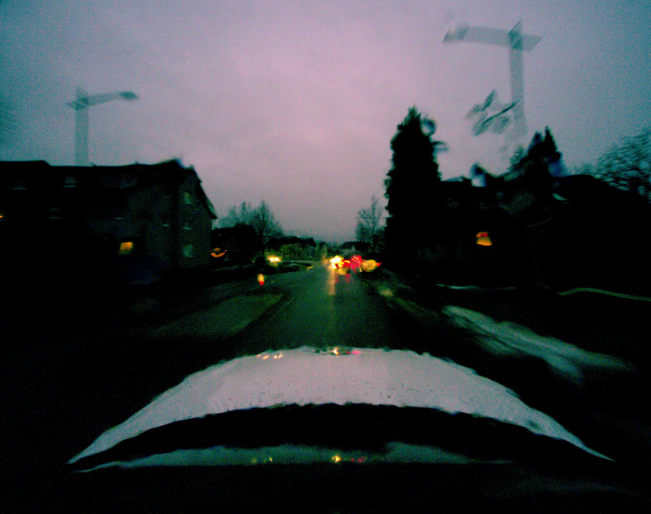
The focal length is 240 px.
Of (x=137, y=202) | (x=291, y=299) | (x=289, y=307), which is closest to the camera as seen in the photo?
(x=289, y=307)

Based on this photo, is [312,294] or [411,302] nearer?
[411,302]

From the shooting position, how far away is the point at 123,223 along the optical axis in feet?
62.0

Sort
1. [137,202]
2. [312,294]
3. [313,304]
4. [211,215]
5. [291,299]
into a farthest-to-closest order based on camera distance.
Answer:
[211,215], [137,202], [312,294], [291,299], [313,304]

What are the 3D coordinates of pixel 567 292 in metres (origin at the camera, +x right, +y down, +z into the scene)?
(5.70, 0.88, 5.84)

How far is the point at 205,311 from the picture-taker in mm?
6893

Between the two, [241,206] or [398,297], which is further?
[241,206]

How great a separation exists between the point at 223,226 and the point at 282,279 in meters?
17.5

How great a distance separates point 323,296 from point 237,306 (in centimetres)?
302

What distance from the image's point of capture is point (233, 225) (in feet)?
82.9

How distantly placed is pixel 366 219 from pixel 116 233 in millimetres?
19321

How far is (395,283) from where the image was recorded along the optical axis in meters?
13.0

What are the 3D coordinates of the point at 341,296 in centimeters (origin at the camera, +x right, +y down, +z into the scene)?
(43, 152, 928)

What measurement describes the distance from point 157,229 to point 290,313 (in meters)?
21.3

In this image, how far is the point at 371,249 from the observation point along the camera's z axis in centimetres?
1816

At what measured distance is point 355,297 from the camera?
9.09m

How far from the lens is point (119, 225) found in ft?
61.8

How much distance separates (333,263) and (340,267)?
0.85m

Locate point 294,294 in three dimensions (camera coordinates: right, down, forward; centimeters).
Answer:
(-144, 156, 1000)

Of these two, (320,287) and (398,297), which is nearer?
(398,297)

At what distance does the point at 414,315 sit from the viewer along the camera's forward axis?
6230 mm

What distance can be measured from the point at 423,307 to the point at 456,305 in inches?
37.6

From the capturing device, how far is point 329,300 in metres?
8.47
